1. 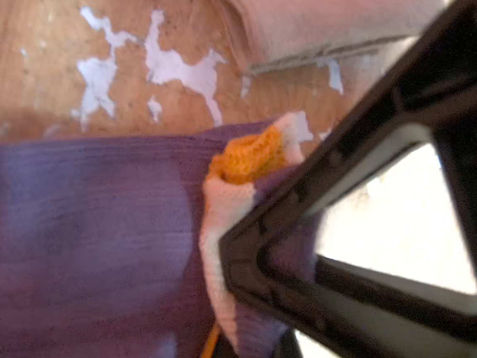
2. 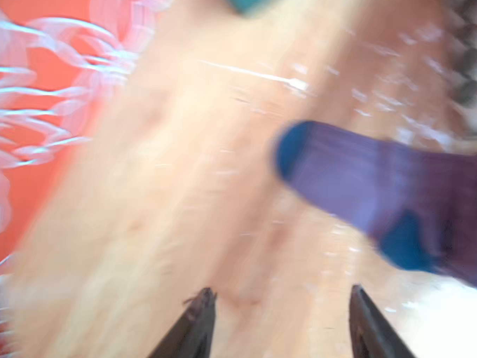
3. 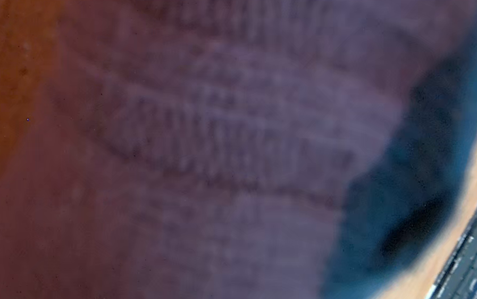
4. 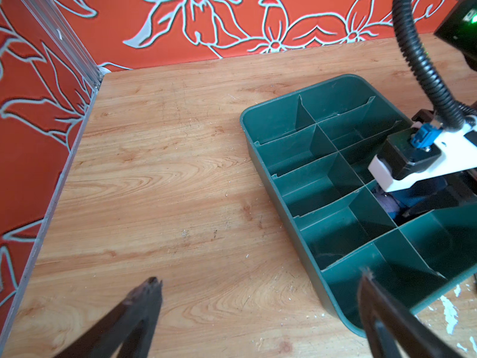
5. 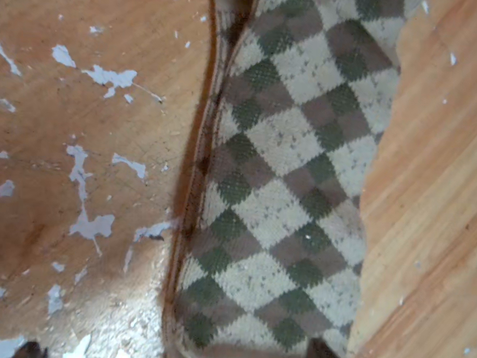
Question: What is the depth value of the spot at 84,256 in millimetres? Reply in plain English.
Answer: In this image, the depth of the spot at 84,256 is roughly 136 mm.

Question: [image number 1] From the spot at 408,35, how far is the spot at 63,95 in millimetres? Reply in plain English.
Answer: A string stretched from the spot at 408,35 to the spot at 63,95 would measure 115 mm.

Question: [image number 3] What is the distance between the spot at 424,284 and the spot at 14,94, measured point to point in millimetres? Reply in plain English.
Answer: From the spot at 424,284 to the spot at 14,94 it is 220 mm.

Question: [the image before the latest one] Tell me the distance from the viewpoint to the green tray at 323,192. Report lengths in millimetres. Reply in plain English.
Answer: In camera coordinates, the green tray at 323,192 has a depth of 327 mm.

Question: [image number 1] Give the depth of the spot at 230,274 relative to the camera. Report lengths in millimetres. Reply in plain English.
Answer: By my estimate, the spot at 230,274 is 84 mm from the camera.

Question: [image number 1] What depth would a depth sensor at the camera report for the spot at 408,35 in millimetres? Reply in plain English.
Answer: From where the picture was taken, the spot at 408,35 is about 94 mm away.

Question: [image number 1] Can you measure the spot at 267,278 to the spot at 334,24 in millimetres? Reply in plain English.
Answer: In the real scene, the spot at 267,278 and the spot at 334,24 are separated by 74 mm, point to point.

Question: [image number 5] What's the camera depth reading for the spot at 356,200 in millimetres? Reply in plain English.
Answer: From where the picture was taken, the spot at 356,200 is about 183 mm away.

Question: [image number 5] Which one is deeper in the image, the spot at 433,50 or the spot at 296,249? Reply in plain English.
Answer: Between the spot at 296,249 and the spot at 433,50, the one lying at greater depth is the spot at 433,50.

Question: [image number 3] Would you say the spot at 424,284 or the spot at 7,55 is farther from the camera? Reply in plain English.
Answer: From the camera's viewpoint, the farther of the spot at 424,284 and the spot at 7,55 is the spot at 424,284.

